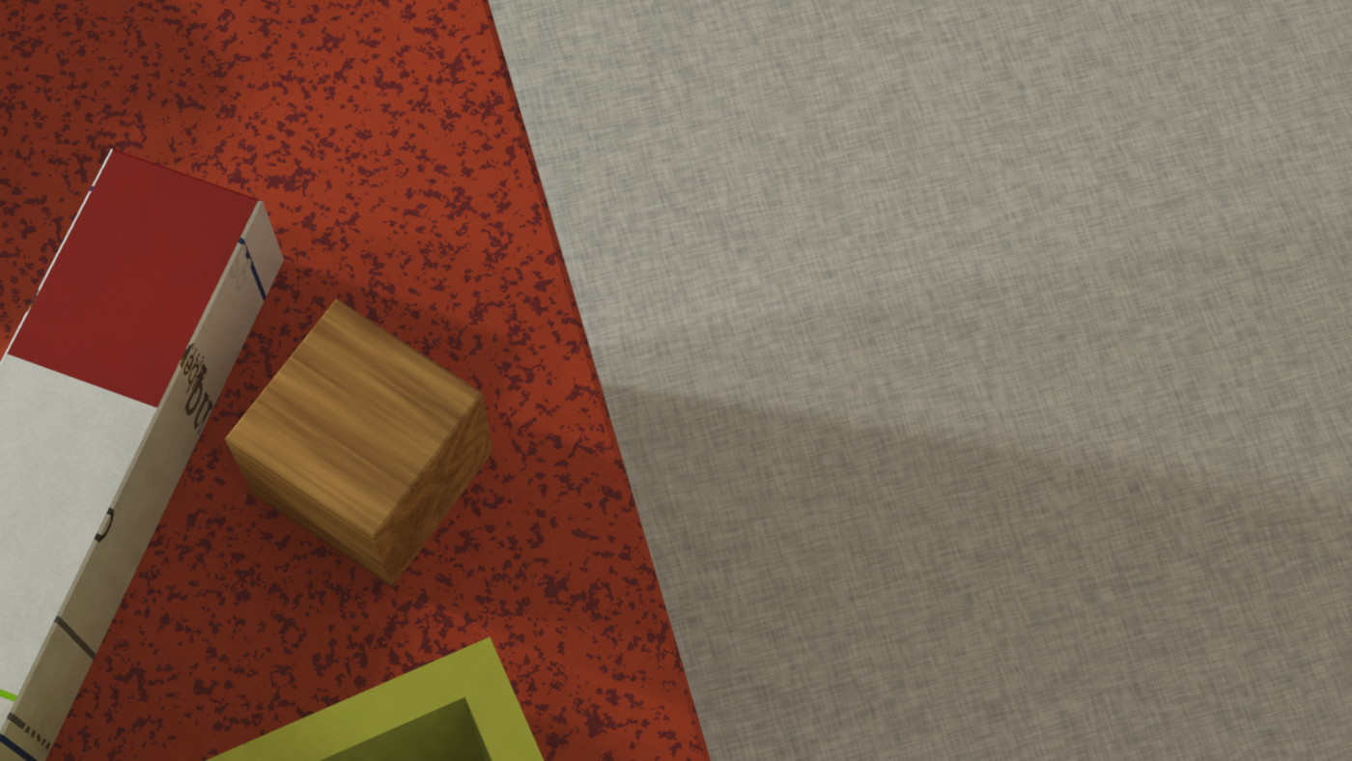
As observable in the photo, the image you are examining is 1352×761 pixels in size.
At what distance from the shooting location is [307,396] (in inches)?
20.20

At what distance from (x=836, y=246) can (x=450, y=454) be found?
3.498 feet

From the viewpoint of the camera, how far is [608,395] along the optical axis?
1.52 metres

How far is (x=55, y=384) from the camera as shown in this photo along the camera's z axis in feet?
1.70

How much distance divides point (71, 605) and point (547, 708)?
4.66 inches

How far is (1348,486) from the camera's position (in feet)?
4.95

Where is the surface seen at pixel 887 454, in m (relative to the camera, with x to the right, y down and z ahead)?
(0.150, 0.053, 1.508)

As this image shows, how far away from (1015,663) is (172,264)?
1016 mm

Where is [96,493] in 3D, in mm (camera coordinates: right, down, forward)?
(-140, 27, 510)

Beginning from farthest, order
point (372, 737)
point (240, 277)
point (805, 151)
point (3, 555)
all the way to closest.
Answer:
point (805, 151), point (240, 277), point (3, 555), point (372, 737)

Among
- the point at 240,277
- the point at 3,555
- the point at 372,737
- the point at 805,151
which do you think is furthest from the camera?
the point at 805,151

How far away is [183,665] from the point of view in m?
0.53

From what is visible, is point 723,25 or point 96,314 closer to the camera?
point 96,314

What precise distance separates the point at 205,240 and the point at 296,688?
0.12 meters

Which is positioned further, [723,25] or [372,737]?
[723,25]

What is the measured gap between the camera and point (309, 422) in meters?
0.51

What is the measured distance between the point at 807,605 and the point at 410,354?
3.199ft

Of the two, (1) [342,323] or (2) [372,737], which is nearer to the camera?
(2) [372,737]

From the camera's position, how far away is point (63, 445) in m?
0.51

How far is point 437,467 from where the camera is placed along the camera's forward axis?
0.52 metres

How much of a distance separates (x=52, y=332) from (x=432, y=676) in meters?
0.14

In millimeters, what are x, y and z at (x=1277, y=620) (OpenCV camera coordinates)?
(418, 167, 1471)

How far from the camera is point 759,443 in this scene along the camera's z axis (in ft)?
4.95
